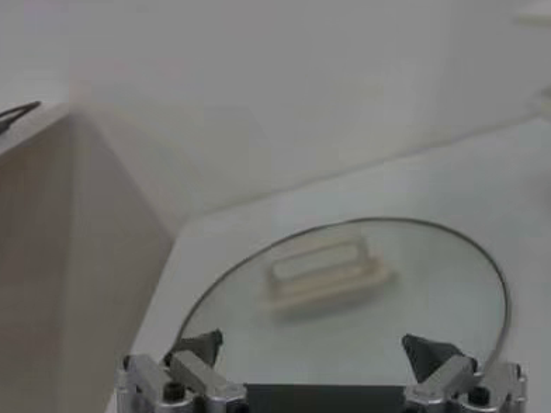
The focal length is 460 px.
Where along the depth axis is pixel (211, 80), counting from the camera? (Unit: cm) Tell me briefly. The z-distance from the camera to pixel (211, 80) is 58.4 centimetres.
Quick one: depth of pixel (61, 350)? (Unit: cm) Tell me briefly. The camera sees pixel (61, 350) at a depth of 75.2 centimetres.
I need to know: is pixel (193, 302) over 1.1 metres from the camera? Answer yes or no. No.
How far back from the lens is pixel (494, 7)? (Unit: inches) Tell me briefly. Pixel (494, 7) sits 21.4 inches from the camera.
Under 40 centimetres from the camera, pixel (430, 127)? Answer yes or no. No.
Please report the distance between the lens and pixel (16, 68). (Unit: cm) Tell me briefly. Pixel (16, 68) sits 57.8 centimetres from the camera.
